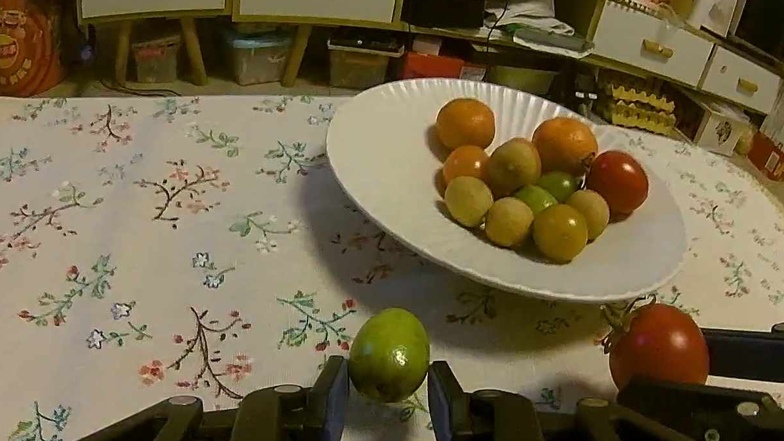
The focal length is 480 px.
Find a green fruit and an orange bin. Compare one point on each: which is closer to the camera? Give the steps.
Green fruit: at (388, 361), depth: about 15.0 cm
Orange bin: at (21, 28), depth: about 84.8 cm
Compare the depths: 15.0 < 84.8
Answer: green fruit
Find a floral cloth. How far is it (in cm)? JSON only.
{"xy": [83, 261], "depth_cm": 20.3}
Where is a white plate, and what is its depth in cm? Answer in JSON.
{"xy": [385, 162], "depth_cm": 26.6}
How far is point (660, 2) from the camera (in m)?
1.152
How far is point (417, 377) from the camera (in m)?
0.153
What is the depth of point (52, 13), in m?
0.902
